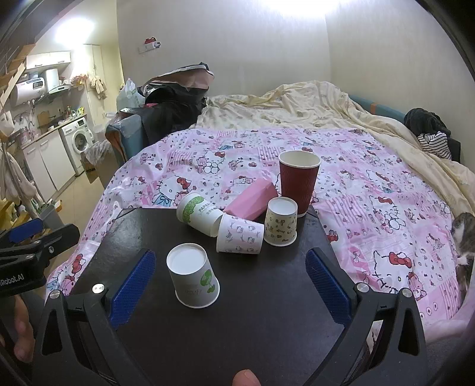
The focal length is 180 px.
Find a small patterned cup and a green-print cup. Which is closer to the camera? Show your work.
Small patterned cup: at (280, 222), depth ~ 29.8 cm
Green-print cup: at (199, 214), depth ~ 33.3 cm
Depths: 29.8 < 33.3
Closer: small patterned cup
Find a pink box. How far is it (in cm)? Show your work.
Location: (252, 200)
Endpoints: (242, 191), (262, 212)
Apparent size = sqrt((262 - 242)**2 + (212 - 191)**2) = 29 px
Actual size ~ 6.0 cm
Distance from the camera = focal length * actual size / apparent size = 180 * 6.0 / 29 = 37.2 cm
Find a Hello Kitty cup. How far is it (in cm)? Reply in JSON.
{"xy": [240, 234], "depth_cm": 28.4}
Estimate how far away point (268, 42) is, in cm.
119.5
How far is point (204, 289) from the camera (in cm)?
21.4
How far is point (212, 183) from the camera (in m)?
0.524
